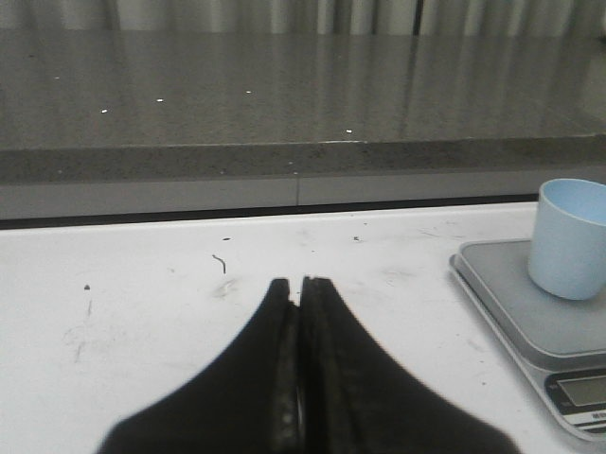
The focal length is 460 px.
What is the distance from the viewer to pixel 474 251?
45.3cm

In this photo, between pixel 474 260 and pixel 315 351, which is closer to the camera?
pixel 315 351

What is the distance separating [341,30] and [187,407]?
3.791 ft

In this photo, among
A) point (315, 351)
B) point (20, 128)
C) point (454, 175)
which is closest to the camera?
point (315, 351)

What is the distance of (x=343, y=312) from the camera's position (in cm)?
9.9

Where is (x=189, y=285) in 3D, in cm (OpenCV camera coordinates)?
(-11.0, 7.6, 44.8)

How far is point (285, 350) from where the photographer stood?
0.09 meters

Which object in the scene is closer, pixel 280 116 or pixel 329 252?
pixel 329 252

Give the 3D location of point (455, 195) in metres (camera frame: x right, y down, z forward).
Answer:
(0.199, -0.014, 0.610)

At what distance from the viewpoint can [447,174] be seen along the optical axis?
0.59 m

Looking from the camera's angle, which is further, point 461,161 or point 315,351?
point 461,161

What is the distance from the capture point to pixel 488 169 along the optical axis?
23.25 inches

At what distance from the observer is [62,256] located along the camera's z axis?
0.48 metres

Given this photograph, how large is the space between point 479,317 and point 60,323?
14.49 inches

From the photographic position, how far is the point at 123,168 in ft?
1.65

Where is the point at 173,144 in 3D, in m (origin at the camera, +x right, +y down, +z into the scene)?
(-0.140, -0.067, 0.503)

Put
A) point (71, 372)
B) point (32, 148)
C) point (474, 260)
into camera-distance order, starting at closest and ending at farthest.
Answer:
point (71, 372) → point (474, 260) → point (32, 148)

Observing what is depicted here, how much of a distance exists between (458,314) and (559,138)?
0.29 m

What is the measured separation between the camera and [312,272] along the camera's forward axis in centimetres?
47.3

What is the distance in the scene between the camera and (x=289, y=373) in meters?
0.08

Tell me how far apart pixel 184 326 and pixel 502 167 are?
43.1 cm

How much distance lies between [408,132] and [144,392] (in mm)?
397
